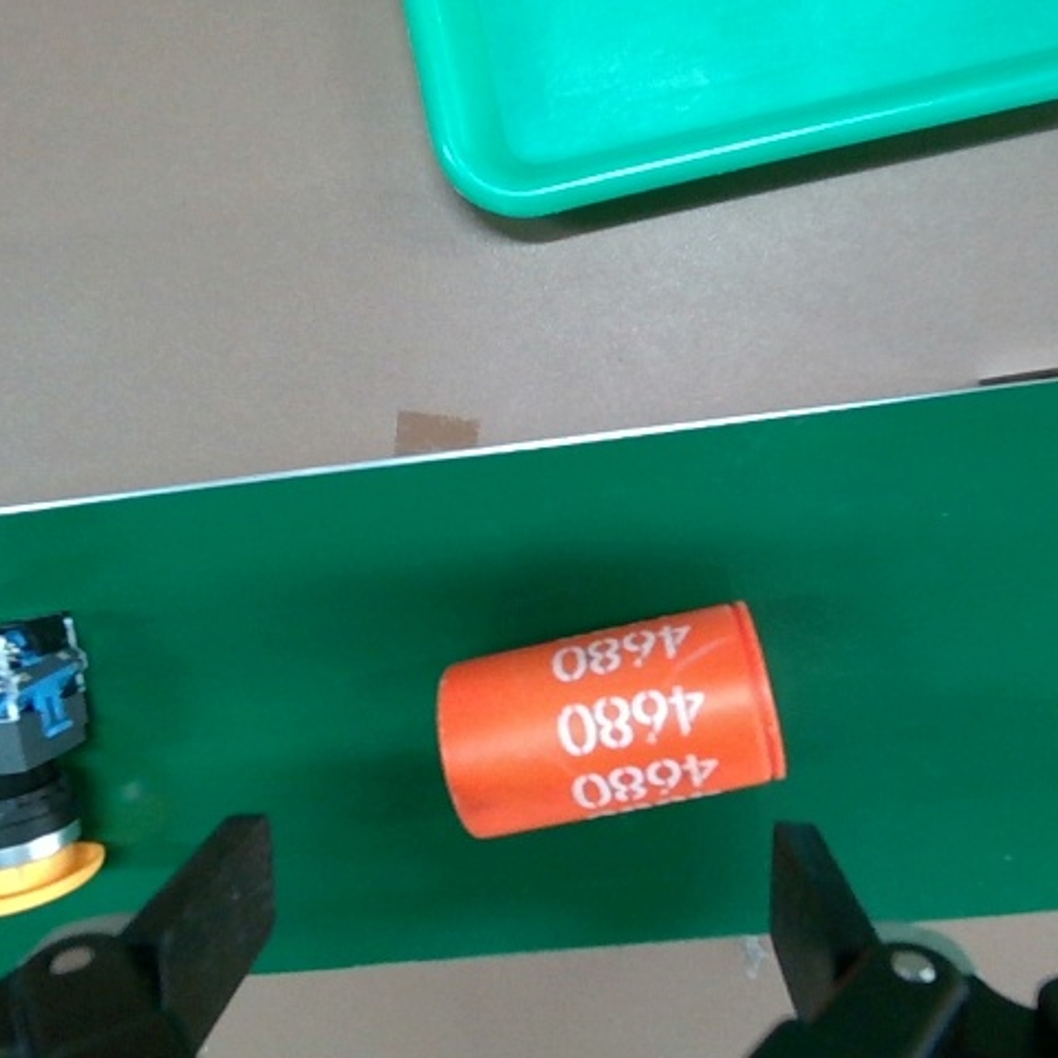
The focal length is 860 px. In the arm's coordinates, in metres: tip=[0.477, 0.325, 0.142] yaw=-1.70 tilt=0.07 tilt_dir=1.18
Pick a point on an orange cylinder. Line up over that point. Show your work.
Orange cylinder: at (607, 719)
Going straight down, the gripper lands at: (543, 789)
Gap right in the image ≈ 0.014 m
Gap up in the image ≈ 0.016 m
Image right, in the arm's axes = (cos(yaw), sin(yaw)) = (cos(-1.70), sin(-1.70)) = (-0.129, -0.992)
Image up, in the arm's axes = (-sin(yaw), cos(yaw)) = (0.992, -0.129)
Move = gap right × image right + gap up × image up = 0.014 × (-0.129, -0.992) + 0.016 × (0.992, -0.129) = (0.014, -0.016) m
Goal = tip + move = (0.477, 0.325) + (0.014, -0.016) = (0.491, 0.309) m
Length of the move = √(0.014² + (-0.016)²) = 0.021 m
Lined up already (within 0.02 m)? 0.021 ≥ 0.02, so no
